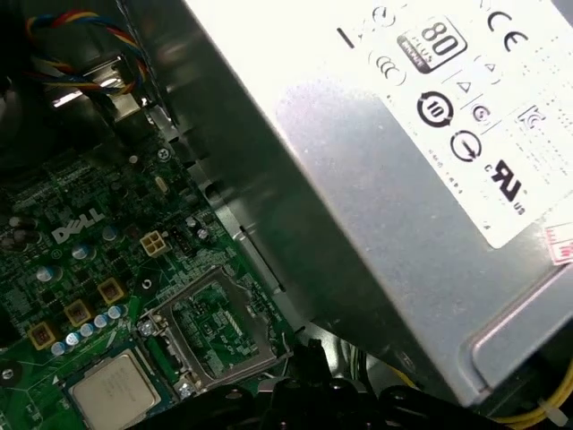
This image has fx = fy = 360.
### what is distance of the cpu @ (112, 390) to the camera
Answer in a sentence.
The depth is 16.8 cm.

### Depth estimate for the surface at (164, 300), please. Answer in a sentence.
I'd estimate 18.2 cm.

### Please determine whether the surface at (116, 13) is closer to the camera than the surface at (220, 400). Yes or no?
no

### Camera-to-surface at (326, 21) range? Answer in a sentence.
The camera is 6.2 cm from the surface at (326, 21).

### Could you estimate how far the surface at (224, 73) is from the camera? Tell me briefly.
Looks like 6.3 cm.

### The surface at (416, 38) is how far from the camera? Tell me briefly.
Depth: 6.3 cm.

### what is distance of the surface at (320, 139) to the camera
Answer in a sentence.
I'd say 5.8 cm.

